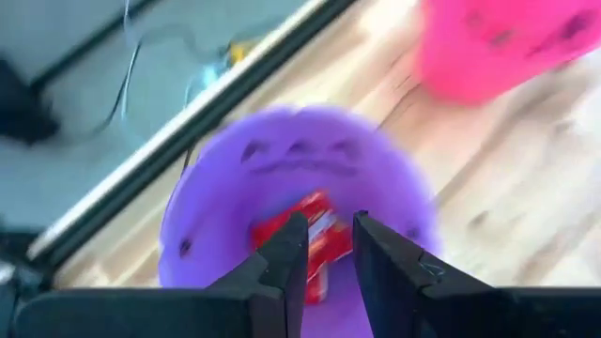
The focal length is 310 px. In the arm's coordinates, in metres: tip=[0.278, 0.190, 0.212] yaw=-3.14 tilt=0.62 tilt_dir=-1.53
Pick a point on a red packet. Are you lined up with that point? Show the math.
Red packet: pixel (331, 236)
Going straight down, the gripper lands at: (320, 244)
Gap right in the image ~ 0.010 m
Gap up in the image ~ 0.008 m
Image right, in the arm's axes = (cos(yaw), sin(yaw)) = (cos(-3.14), sin(-3.14)) = (-1.000, -0.002)
Image up, in the arm's axes = (-sin(yaw), cos(yaw)) = (0.002, -1.000)
Move = gap right * image right + gap up * image up = 0.010 * (-1.000, -0.002) + 0.008 * (0.002, -1.000) = (-0.010, -0.008) m
New position = tip + move = (0.278, 0.190) + (-0.010, -0.008) = (0.268, 0.182) m
Distance to move = sqrt((-0.010)**2 + (-0.008)**2) = 0.013 m
Lined up (within 0.02 m)? 0.013 < 0.02, so yes
